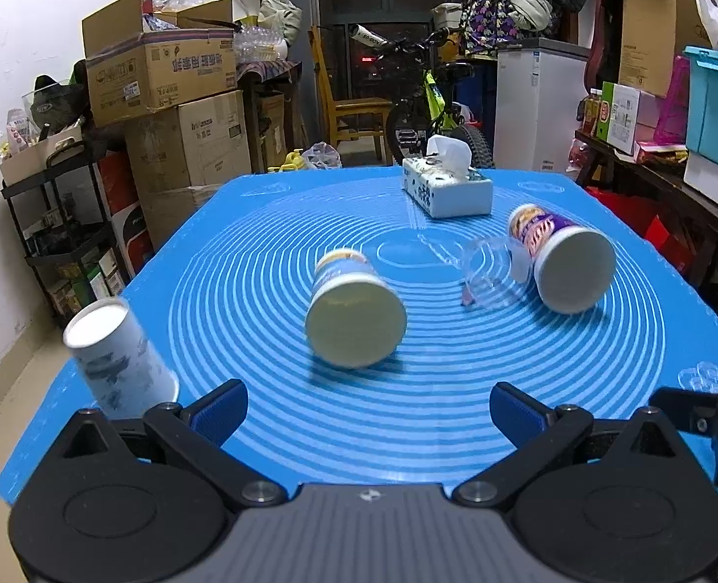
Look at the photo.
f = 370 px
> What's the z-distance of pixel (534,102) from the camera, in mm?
1304
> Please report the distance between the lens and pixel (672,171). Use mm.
699
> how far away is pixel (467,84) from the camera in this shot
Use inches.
81.4
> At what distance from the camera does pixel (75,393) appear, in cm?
24.1
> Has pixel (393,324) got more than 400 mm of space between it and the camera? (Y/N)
N.
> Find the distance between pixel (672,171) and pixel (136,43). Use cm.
146.9
